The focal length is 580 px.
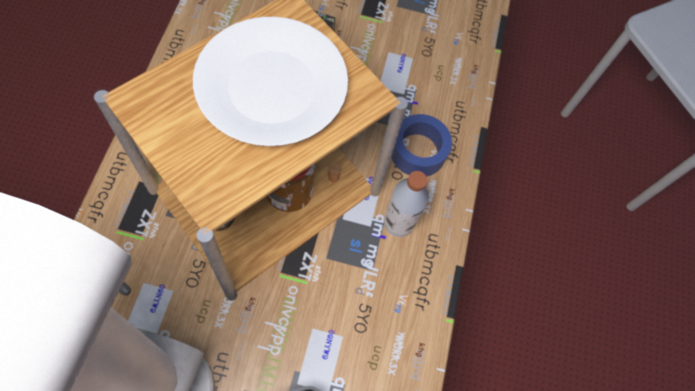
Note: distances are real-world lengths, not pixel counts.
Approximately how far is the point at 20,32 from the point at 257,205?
55.89 inches

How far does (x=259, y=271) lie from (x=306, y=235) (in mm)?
106

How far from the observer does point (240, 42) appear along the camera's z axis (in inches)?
32.49

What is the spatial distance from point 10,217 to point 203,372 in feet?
2.099

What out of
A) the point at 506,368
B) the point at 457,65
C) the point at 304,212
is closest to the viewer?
the point at 304,212

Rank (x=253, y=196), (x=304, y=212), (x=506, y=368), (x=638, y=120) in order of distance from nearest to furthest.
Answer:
(x=253, y=196)
(x=304, y=212)
(x=506, y=368)
(x=638, y=120)

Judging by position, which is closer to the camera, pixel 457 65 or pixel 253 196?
pixel 253 196

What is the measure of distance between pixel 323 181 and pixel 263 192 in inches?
13.86

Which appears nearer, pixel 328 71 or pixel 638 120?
pixel 328 71

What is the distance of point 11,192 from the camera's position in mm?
1735

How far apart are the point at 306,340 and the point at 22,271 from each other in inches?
27.33

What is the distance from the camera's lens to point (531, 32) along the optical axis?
2.130 m

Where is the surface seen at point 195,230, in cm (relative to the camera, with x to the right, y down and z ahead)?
(-27.1, 6.2, 103.9)

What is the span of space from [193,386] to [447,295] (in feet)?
1.491

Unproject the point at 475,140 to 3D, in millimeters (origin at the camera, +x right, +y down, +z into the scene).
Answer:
(258, -111, 1166)

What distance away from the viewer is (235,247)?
103.1cm

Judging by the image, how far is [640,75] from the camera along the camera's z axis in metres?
2.089

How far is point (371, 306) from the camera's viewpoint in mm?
1015

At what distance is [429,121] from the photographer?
111.9 centimetres

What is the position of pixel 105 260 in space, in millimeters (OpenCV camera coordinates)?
(-152, 41, 364)

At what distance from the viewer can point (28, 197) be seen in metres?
1.734

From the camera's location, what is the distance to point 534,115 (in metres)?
1.987

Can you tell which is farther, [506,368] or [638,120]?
[638,120]
